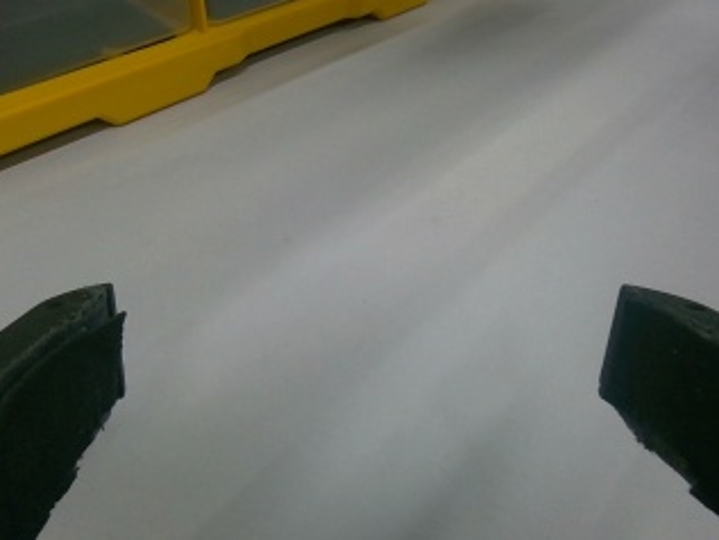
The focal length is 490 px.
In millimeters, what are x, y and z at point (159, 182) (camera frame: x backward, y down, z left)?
(-200, -37, 84)

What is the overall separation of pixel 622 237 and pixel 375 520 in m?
0.149

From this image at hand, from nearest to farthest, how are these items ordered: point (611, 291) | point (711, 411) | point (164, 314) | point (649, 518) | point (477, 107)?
point (711, 411) < point (649, 518) < point (164, 314) < point (611, 291) < point (477, 107)

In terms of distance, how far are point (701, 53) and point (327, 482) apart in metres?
0.356

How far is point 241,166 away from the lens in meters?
0.211

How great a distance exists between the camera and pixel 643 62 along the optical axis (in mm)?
314

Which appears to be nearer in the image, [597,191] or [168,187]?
[168,187]

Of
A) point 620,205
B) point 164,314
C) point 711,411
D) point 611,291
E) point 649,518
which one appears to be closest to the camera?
point 711,411

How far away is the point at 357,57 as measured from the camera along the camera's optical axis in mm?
290

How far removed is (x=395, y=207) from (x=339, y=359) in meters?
0.076

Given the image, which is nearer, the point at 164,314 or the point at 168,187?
the point at 164,314

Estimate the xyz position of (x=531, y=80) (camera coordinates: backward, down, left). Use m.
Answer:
(-0.288, -0.108, -0.097)

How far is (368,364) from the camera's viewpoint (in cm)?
15.3

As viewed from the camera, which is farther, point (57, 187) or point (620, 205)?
point (620, 205)

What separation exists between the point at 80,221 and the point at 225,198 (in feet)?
0.186

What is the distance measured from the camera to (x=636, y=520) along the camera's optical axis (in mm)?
130

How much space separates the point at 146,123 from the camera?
0.227 meters

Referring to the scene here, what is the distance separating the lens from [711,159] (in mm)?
246

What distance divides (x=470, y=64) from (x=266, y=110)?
0.130 metres

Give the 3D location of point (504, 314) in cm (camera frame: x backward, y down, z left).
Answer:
(-17.1, 1.5, -4.8)

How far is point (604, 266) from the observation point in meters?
0.191

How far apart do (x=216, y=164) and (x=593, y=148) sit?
177 mm

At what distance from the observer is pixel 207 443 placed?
0.130 meters
